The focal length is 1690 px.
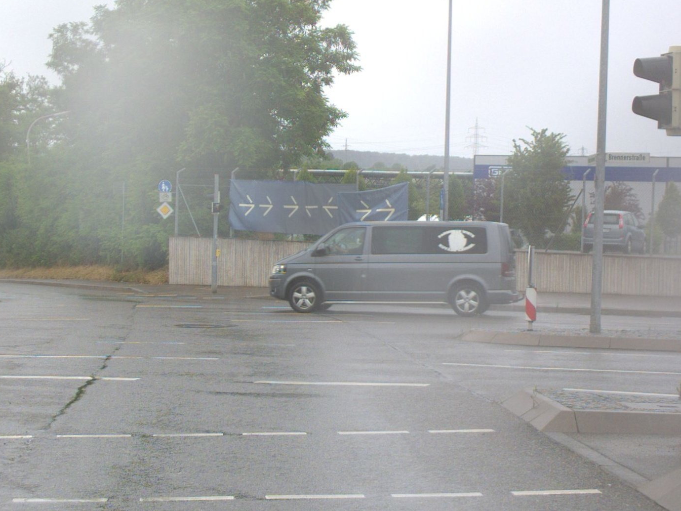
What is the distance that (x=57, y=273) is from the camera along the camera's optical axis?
75.3m

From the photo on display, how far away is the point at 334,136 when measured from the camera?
182ft

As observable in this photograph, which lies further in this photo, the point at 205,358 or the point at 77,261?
the point at 77,261

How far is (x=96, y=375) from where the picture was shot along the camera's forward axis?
1854 cm

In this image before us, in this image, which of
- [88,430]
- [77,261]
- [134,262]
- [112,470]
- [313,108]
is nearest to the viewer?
[112,470]

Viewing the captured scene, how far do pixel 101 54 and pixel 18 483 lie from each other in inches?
2164

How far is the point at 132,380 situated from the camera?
58.6 feet

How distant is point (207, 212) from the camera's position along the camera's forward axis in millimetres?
54615

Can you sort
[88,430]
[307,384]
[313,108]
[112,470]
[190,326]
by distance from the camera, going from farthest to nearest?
1. [313,108]
2. [190,326]
3. [307,384]
4. [88,430]
5. [112,470]

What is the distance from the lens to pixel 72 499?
986 cm

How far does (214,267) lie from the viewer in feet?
170

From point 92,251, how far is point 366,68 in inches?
770

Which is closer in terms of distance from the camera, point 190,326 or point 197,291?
point 190,326

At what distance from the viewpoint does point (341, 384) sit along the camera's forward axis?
686 inches

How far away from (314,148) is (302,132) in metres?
0.69

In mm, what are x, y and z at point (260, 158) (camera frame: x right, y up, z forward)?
(-2535, 3035, 53478)

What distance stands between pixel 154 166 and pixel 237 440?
48606mm

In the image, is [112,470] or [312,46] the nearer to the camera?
[112,470]

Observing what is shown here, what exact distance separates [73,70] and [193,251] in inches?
902

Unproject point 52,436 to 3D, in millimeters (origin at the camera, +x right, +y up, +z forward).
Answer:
(-2196, -1367, 12832)

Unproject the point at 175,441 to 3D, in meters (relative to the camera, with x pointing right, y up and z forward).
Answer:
(-1.23, -1.38, 12.58)

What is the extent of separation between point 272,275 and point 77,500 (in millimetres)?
40385

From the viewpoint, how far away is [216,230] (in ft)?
179
